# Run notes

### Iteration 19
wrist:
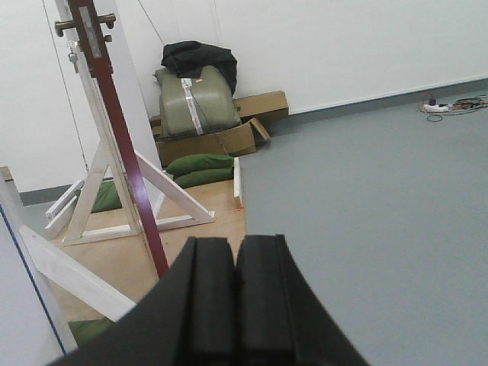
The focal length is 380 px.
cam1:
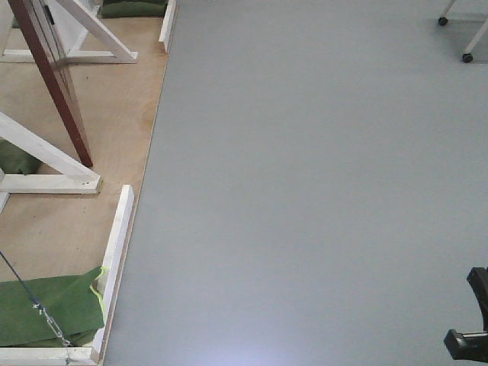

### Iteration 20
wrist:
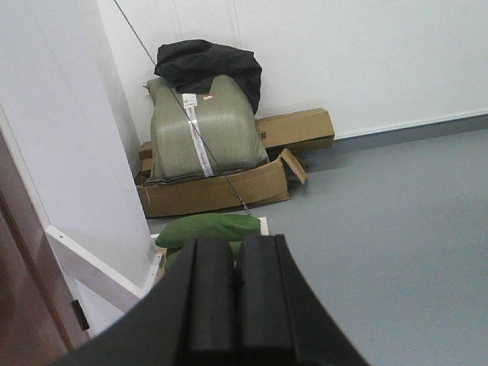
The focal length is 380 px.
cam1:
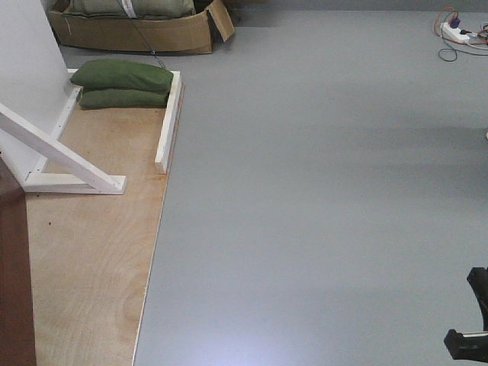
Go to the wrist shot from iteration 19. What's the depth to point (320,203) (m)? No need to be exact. 2.1
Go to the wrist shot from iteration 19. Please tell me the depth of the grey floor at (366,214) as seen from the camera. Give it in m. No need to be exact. 1.9
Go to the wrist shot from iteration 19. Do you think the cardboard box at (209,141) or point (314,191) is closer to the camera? point (314,191)
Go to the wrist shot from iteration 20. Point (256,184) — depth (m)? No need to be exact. 2.0
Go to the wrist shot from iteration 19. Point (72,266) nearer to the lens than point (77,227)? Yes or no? yes
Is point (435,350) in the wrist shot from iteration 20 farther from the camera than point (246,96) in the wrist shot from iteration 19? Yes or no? no
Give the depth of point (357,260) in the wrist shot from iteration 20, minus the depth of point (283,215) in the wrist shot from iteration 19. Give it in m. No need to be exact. -0.5
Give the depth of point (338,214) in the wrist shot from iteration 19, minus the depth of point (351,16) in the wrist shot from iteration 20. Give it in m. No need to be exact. -0.3
